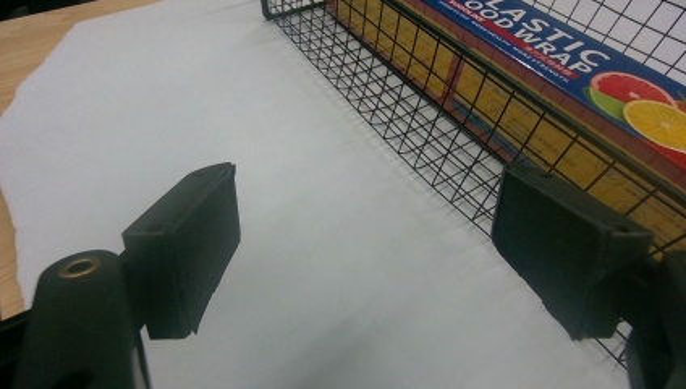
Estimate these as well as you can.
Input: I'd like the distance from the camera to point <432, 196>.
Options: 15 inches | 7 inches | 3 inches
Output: 7 inches
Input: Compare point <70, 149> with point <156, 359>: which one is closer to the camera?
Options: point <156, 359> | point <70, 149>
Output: point <156, 359>
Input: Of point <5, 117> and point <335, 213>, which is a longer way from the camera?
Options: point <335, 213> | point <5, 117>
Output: point <5, 117>
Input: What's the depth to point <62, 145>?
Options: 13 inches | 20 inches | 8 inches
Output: 8 inches
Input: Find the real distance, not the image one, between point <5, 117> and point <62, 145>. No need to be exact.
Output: 2 inches.
